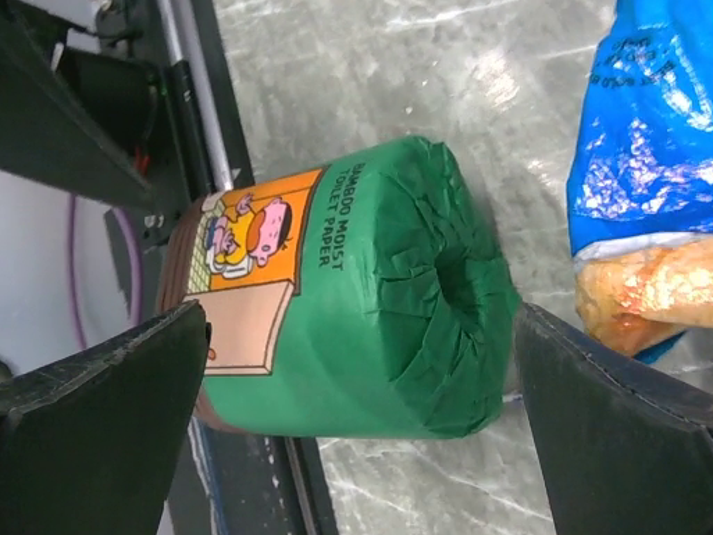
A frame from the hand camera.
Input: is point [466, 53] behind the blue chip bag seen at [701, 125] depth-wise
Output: Yes
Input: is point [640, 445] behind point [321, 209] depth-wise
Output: No
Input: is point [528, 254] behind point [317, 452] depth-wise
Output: No
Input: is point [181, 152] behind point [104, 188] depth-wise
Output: Yes
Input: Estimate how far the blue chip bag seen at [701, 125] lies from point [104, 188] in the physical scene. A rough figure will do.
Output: Best guess: 20 cm.
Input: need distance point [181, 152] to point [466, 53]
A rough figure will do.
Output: Around 21 cm.
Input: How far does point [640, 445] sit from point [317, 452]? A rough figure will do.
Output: It comes to 27 cm.
